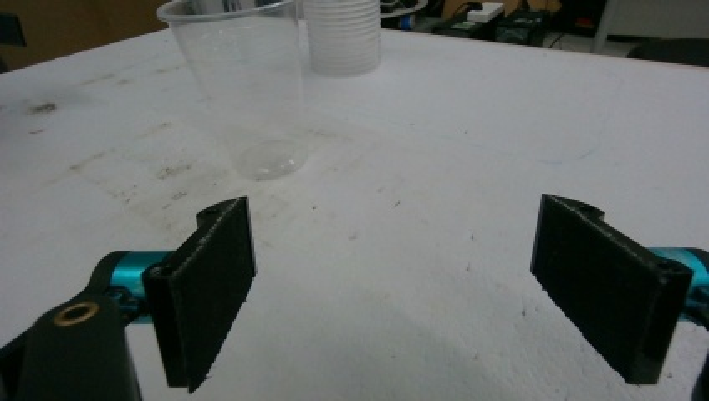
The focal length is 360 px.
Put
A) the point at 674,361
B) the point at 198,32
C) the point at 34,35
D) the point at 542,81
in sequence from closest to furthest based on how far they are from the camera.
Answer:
the point at 674,361
the point at 198,32
the point at 542,81
the point at 34,35

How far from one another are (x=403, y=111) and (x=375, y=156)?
0.065 m

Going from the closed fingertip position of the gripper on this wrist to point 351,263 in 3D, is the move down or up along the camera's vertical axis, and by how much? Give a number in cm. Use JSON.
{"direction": "down", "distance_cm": 2.2}

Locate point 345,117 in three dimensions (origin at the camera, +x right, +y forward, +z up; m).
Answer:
(-0.007, 0.274, 0.062)

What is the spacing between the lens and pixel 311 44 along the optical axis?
343 mm

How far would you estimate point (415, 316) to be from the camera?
141 mm

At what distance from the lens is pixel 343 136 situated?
9.99 inches

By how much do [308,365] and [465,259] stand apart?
3.14 inches

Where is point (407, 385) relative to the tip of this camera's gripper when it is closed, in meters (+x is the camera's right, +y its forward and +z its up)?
(0.009, 0.009, -0.056)

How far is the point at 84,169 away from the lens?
244 mm

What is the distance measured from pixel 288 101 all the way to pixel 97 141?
0.176 meters

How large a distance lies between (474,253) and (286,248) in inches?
3.43

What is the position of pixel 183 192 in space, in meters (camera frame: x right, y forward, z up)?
(-0.101, 0.215, 0.004)

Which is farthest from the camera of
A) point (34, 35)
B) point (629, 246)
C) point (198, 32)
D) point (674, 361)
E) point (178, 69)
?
point (34, 35)

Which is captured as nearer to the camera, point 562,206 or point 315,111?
point 562,206

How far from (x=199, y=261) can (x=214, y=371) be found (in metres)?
0.077

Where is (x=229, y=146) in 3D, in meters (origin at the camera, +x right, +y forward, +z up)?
(-0.073, 0.214, 0.032)

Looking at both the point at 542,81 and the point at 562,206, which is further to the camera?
the point at 542,81

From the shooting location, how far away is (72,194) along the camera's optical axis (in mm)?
222

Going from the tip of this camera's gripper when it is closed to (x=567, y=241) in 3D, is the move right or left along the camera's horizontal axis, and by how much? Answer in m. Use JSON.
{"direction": "right", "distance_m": 0.040}

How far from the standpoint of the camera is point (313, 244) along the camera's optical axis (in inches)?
6.87

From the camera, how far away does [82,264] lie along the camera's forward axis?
17.5cm

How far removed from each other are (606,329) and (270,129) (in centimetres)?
17.6

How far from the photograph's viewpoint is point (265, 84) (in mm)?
187

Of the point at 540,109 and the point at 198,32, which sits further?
the point at 540,109

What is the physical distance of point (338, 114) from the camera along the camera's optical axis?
280 mm

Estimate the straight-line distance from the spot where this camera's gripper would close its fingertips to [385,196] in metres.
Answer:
0.087
